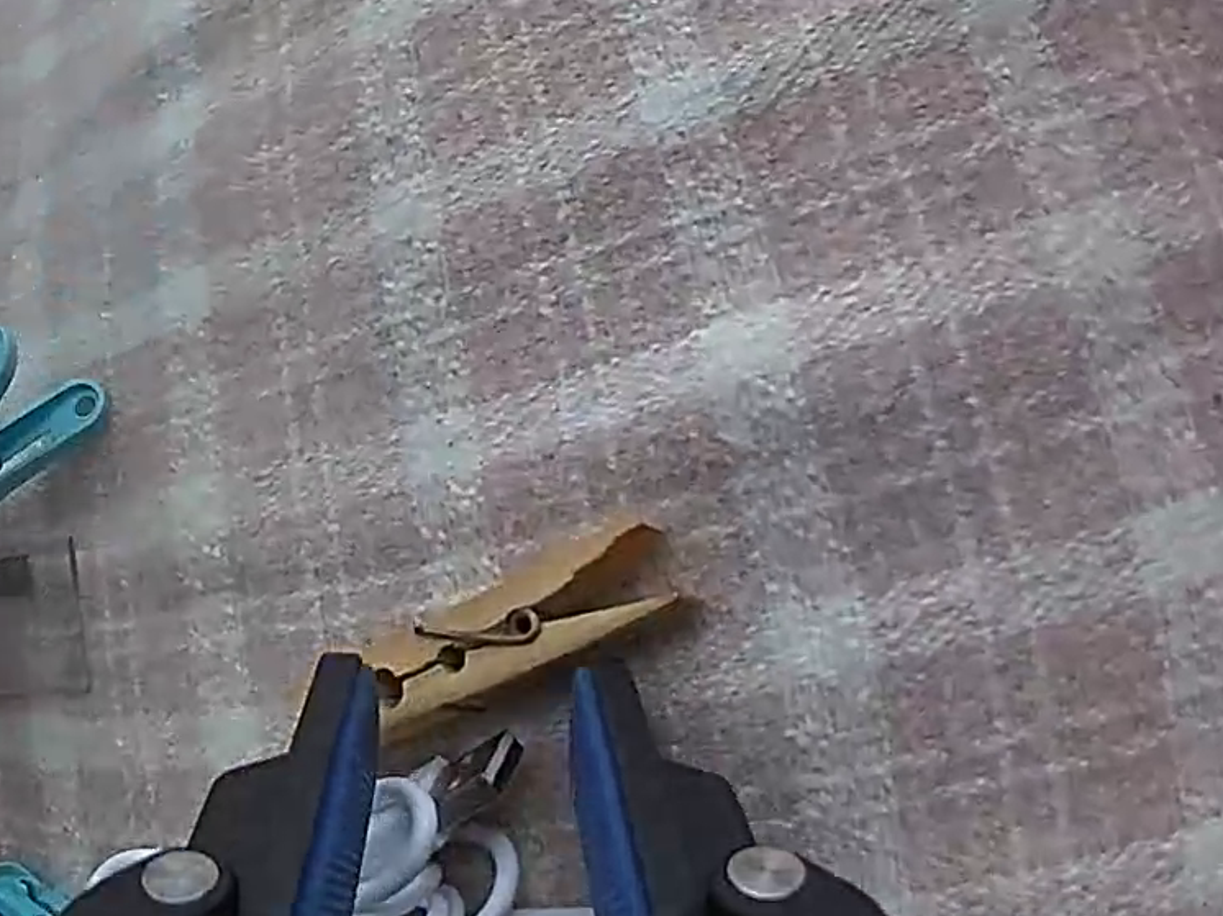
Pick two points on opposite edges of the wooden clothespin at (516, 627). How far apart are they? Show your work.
Real size ≈ 1.3 cm
Edges: (495, 582), (537, 672)
Apparent size = sqrt((537 - 495)^2 + (672 - 582)^2) = 99 px
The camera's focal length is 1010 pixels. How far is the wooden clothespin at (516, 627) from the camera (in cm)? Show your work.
Distance from the camera = focal length * real size / apparent size = 1010 * 1.3 / 99 = 13.3 cm
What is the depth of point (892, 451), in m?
0.118
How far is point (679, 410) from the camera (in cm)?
13.2
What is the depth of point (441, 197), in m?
0.156
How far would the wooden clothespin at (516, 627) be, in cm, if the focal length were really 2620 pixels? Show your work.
Distance from the camera = focal length * real size / apparent size = 2620 * 1.3 / 99 = 34.4 cm
